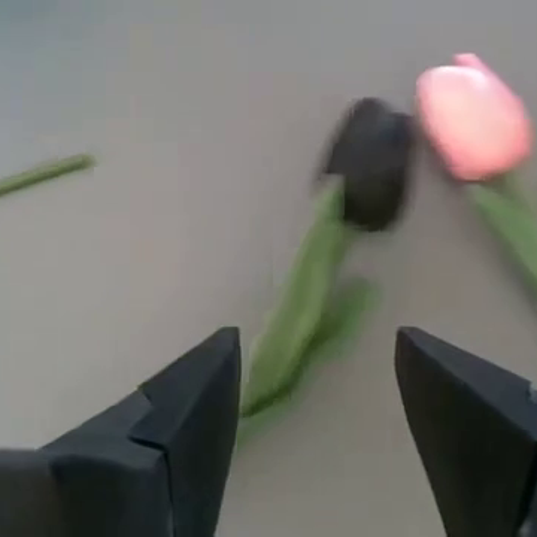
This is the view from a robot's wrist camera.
<question>Sorting the dark bud and the leaf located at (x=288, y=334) by pixel row counted from the top, largest first, which ends up first in the list: the leaf or the dark bud?
A) the dark bud B) the leaf</question>
<answer>B)</answer>
<question>Does the right side of the frame lie nearer to the dark bud than the left side does?
A) yes B) no</question>
<answer>A)</answer>
